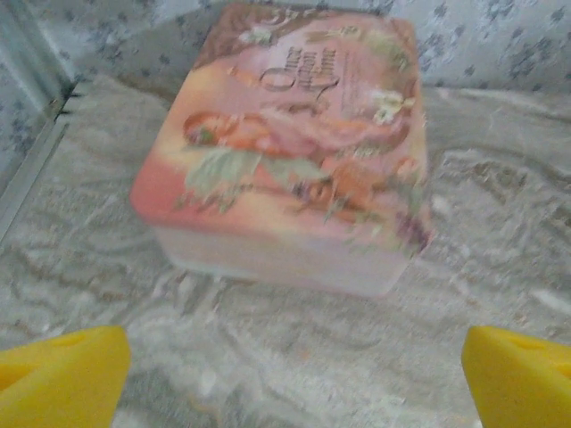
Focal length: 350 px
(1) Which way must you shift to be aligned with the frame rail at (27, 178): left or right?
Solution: left
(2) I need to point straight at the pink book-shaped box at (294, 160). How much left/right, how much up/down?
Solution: right by 0.0 cm; up by 0.7 cm
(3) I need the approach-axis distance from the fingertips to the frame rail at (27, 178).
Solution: 23.4 cm
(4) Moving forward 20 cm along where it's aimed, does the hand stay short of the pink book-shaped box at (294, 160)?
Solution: no
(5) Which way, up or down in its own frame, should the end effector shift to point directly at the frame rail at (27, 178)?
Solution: down
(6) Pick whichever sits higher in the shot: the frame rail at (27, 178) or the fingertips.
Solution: the frame rail at (27, 178)
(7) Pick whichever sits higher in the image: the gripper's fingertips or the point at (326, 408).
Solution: the gripper's fingertips
